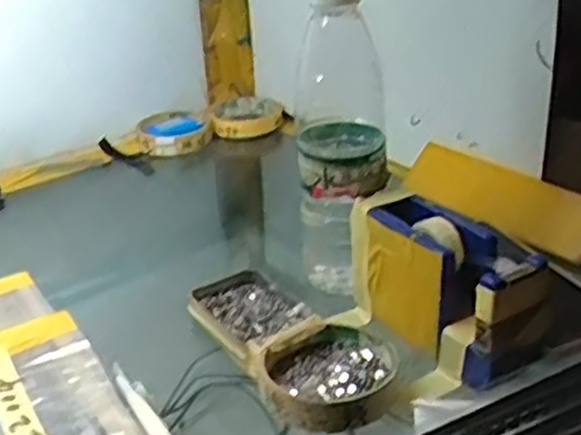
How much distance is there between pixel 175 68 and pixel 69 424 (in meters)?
0.611

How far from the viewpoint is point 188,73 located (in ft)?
3.263

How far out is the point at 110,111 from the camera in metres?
1.093

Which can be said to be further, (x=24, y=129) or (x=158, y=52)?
(x=24, y=129)

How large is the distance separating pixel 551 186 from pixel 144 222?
46.4cm

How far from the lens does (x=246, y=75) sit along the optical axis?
1.004 m

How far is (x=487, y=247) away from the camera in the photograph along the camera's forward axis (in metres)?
0.490

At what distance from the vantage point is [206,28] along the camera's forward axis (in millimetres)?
979

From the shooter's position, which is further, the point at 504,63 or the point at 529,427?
the point at 504,63

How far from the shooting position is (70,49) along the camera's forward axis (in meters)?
1.070

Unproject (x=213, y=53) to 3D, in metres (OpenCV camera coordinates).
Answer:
(-0.098, -0.207, 0.997)

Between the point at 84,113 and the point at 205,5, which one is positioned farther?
the point at 84,113

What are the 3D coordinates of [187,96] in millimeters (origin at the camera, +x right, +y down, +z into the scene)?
(-132, -155, 1013)

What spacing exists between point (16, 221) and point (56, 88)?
276 mm

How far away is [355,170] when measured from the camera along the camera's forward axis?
54.6 centimetres

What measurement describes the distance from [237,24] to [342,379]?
59.1 centimetres

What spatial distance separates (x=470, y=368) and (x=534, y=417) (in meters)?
0.123

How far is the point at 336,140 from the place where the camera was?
0.609 metres

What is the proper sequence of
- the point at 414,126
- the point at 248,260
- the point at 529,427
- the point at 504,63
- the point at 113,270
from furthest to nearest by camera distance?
1. the point at 248,260
2. the point at 113,270
3. the point at 414,126
4. the point at 504,63
5. the point at 529,427

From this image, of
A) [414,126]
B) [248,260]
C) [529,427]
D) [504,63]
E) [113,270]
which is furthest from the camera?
[248,260]

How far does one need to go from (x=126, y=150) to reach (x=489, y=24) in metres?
0.427

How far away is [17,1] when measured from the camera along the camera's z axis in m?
1.077

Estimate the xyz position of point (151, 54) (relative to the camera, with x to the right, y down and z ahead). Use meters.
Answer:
(-0.177, -0.207, 1.004)
